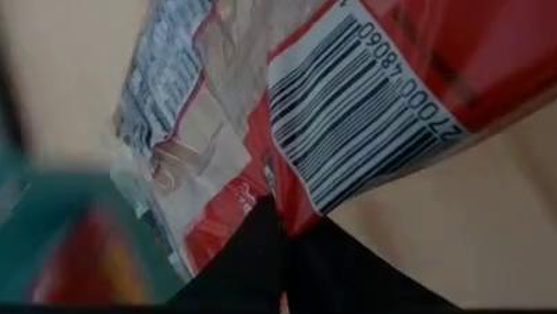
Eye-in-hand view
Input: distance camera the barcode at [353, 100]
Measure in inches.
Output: 3.6 inches
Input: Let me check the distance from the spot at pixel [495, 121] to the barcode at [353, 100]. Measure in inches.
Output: 1.0 inches
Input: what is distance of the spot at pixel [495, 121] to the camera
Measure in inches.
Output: 3.2 inches
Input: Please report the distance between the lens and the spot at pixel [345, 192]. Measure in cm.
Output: 9.1 centimetres
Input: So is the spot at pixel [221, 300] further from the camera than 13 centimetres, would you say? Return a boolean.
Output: false
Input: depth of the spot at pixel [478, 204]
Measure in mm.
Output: 210 millimetres
